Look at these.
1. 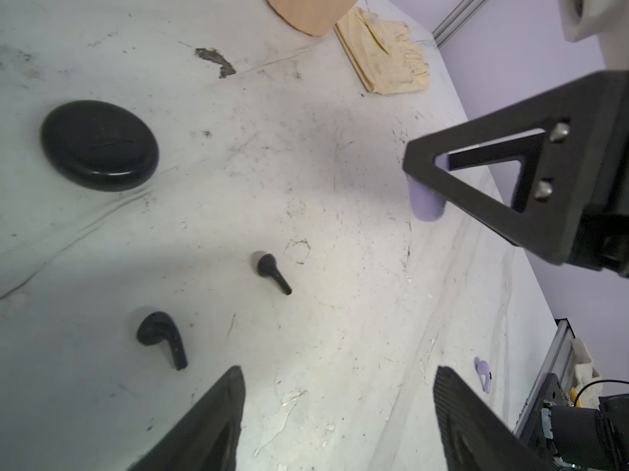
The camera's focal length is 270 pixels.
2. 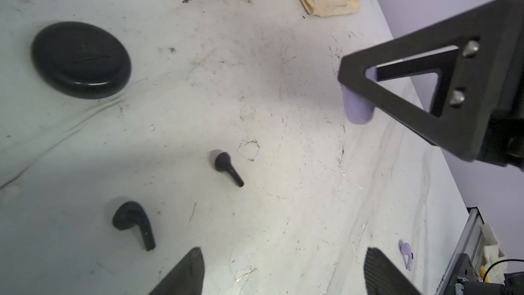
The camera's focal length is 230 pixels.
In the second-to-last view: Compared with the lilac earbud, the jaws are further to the left in the image.
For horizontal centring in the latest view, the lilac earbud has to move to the left.
